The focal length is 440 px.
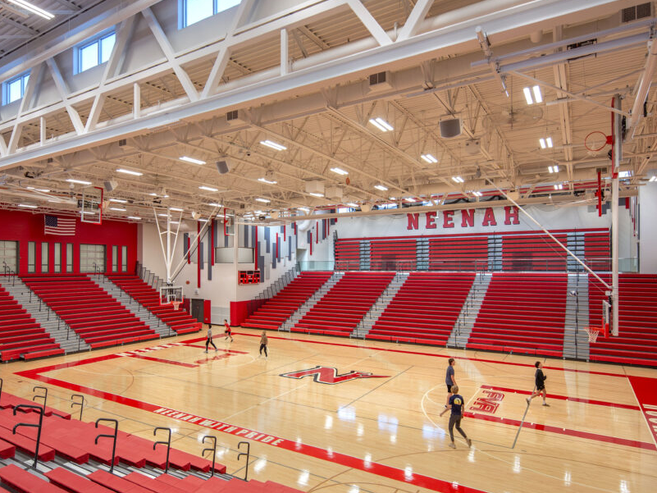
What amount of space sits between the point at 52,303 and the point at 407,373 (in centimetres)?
1891

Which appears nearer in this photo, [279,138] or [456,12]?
[456,12]

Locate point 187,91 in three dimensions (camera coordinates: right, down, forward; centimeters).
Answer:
(-247, -271, 748)

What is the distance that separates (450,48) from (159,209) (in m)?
22.8

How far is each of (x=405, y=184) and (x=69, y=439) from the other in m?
15.8

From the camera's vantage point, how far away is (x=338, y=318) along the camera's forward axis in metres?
26.6

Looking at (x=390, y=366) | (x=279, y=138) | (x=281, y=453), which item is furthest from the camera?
(x=390, y=366)

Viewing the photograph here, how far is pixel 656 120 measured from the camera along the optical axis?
38.7ft

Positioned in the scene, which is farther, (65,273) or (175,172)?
(65,273)

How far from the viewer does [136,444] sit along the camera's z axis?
745 cm

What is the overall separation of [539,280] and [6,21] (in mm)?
26438

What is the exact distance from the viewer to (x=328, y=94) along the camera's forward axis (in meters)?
8.43

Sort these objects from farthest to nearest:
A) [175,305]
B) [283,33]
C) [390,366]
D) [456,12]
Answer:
[175,305] > [390,366] > [283,33] > [456,12]

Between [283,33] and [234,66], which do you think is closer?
[283,33]

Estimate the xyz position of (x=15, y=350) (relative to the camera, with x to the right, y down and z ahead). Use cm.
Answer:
(-1302, 434, 1738)

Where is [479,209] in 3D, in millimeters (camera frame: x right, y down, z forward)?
(10303, -2541, 30988)

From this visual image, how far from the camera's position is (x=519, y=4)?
5.30m

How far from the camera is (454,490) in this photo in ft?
24.2

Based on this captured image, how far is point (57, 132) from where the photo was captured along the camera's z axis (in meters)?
13.4

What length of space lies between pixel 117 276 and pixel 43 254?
4610 mm

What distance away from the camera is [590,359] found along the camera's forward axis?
1866cm

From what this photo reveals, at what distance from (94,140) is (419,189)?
13192mm

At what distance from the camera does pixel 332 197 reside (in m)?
19.1
